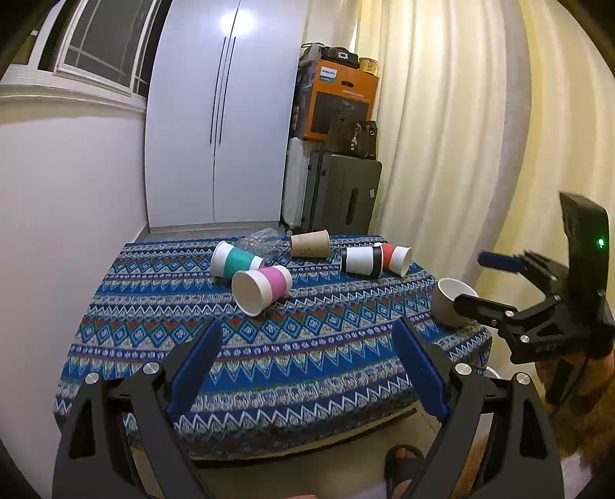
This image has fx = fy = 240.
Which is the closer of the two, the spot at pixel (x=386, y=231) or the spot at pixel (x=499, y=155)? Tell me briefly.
Closer: the spot at pixel (x=499, y=155)
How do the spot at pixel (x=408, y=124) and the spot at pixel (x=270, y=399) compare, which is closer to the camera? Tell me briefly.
The spot at pixel (x=270, y=399), by the look of it.
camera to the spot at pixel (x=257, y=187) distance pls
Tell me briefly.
Roughly 162.0 centimeters from the viewpoint.
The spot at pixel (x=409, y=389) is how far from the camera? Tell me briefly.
It's about 28.9 centimeters away.
